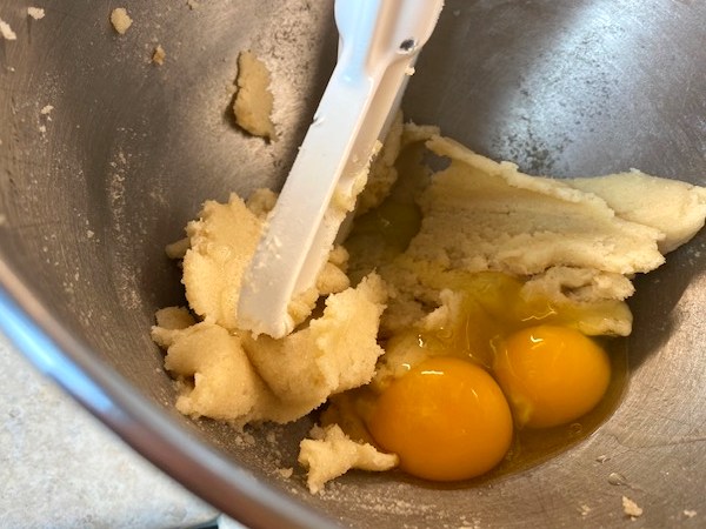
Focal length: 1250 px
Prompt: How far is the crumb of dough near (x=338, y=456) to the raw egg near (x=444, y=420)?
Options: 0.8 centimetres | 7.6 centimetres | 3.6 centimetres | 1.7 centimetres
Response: 3.6 centimetres

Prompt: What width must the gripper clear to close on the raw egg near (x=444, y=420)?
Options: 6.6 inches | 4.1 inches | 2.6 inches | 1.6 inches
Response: 1.6 inches

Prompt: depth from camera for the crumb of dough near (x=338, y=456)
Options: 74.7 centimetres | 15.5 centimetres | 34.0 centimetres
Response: 34.0 centimetres

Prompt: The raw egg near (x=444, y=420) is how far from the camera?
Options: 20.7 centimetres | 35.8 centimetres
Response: 35.8 centimetres

